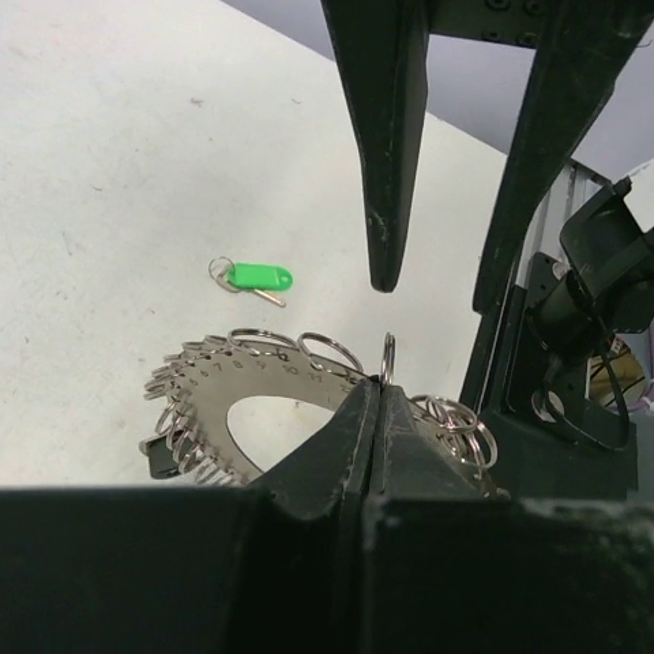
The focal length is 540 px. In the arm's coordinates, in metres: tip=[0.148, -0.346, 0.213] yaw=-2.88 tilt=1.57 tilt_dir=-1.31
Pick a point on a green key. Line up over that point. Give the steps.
Green key: pixel (245, 275)
Spot straight below the gripper: (262, 573)
Error right in the picture ≈ -0.050 m
Error up in the picture ≈ 0.198 m
Picture right, in the arm's axes = (cos(yaw), sin(yaw)) = (cos(-2.88), sin(-2.88)) = (-0.966, -0.259)
Picture up, in the arm's axes = (-sin(yaw), cos(yaw)) = (0.259, -0.966)
Move = error right × picture right + error up × picture up = -0.050 × (-0.966, -0.259) + 0.198 × (0.259, -0.966) = (0.100, -0.178) m
Target = tip + move = (0.148, -0.346) + (0.100, -0.178) = (0.248, -0.524) m
Distance to move = √(0.100² + (-0.178)²) = 0.204 m
Lined up before moving (within 0.02 m)? 0.204 ≥ 0.02, so no
